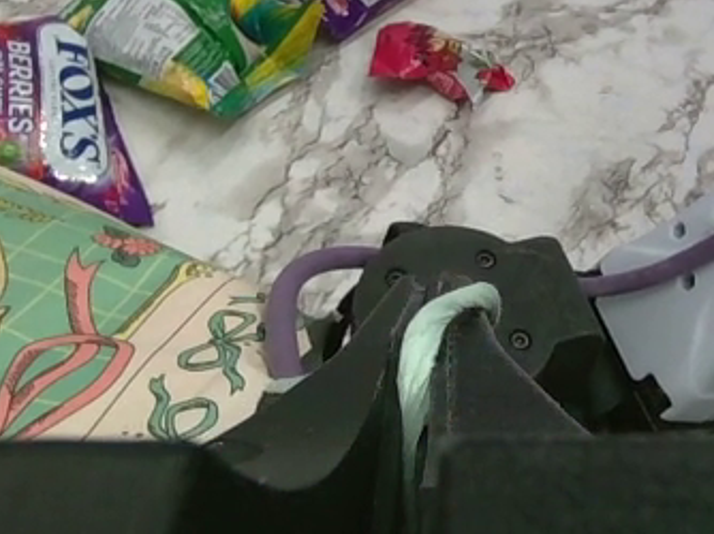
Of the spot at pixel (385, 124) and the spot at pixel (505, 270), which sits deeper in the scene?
the spot at pixel (385, 124)

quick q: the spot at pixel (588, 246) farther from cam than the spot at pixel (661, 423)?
yes

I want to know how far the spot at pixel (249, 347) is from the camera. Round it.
roughly 8 inches

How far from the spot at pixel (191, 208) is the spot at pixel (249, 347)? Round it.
roughly 11 inches

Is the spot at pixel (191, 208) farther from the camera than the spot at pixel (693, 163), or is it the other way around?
the spot at pixel (693, 163)

